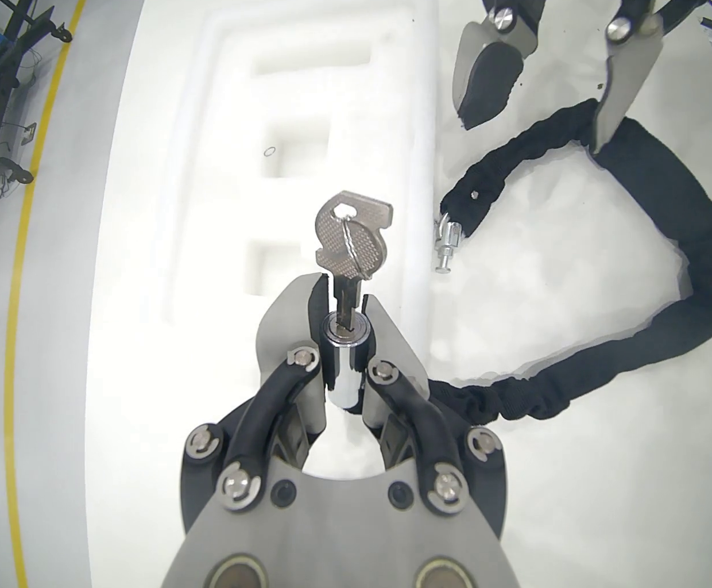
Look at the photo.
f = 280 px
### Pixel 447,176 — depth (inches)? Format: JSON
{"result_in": 8.6}

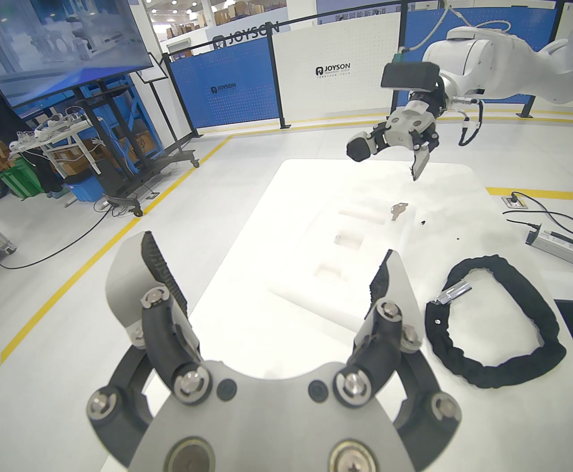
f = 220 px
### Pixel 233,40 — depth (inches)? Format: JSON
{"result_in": 98.8}

